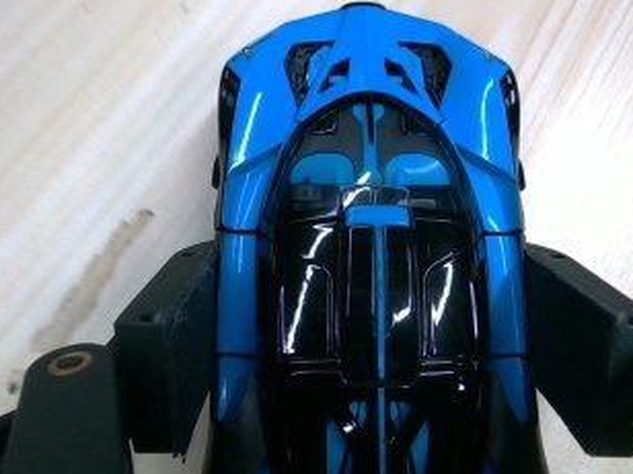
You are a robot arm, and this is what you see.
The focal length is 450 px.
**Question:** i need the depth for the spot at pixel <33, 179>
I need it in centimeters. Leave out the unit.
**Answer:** 12.7

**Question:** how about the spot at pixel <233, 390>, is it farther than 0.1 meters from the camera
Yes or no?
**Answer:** no

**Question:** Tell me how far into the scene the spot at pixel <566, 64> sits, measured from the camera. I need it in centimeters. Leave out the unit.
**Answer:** 12.8

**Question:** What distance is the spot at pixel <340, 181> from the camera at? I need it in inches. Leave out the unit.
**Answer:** 3.3

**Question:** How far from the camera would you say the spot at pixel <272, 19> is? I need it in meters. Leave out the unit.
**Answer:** 0.135

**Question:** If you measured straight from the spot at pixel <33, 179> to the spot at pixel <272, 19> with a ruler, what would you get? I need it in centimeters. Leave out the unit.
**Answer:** 8.3

